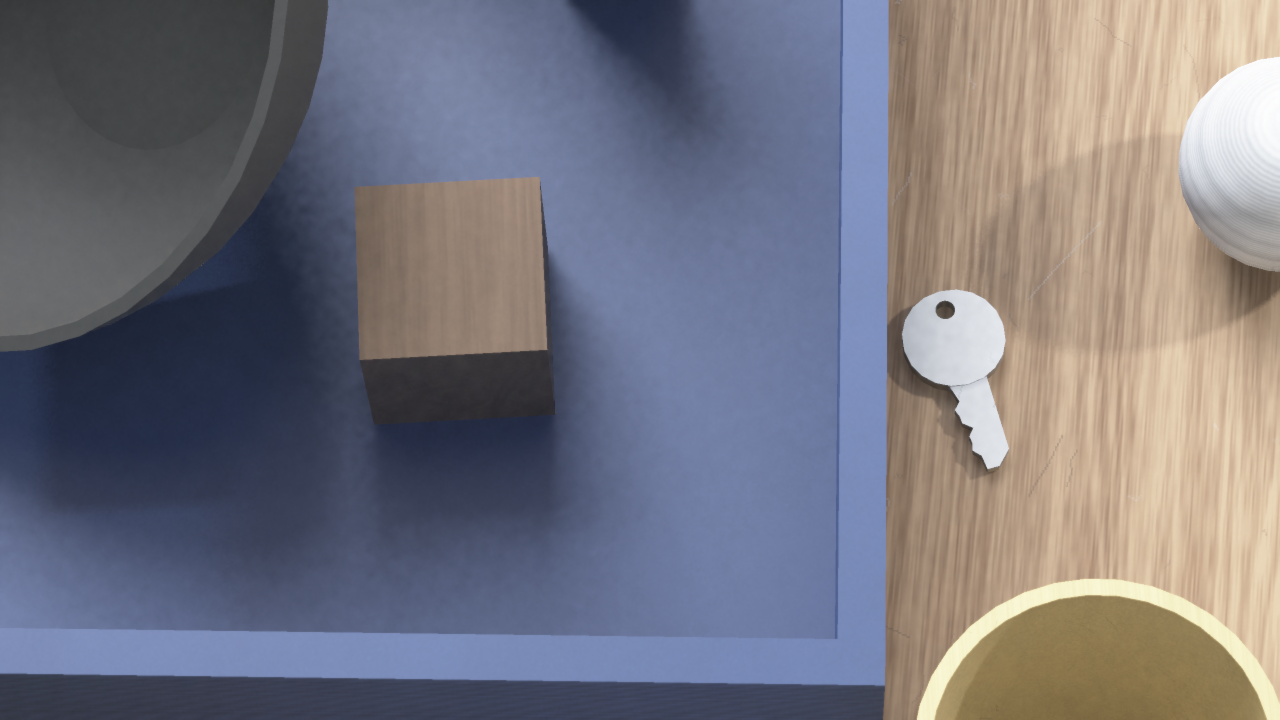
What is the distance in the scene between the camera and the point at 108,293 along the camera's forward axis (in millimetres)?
978

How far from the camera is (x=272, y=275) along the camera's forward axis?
39.68 inches

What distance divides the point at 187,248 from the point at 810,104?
0.484 feet

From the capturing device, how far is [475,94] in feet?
3.350

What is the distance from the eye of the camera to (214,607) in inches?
38.70

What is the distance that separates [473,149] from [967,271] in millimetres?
104

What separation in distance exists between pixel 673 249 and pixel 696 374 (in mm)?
27

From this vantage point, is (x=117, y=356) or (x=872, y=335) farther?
(x=117, y=356)

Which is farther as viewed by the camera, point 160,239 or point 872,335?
point 160,239

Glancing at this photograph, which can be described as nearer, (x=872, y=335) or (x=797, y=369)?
(x=872, y=335)

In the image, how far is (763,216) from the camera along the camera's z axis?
39.75 inches

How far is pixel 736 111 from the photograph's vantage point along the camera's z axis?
3.340 feet

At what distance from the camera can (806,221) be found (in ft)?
3.310

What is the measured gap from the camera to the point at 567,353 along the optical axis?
1000 mm

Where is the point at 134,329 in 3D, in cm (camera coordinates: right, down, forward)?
(-10.2, -0.6, 100.5)

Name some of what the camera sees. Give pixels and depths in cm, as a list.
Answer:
- key (961,363): 99.7 cm

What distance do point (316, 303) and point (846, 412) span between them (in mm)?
138

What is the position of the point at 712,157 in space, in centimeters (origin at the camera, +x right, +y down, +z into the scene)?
(1.5, -4.1, 101.5)
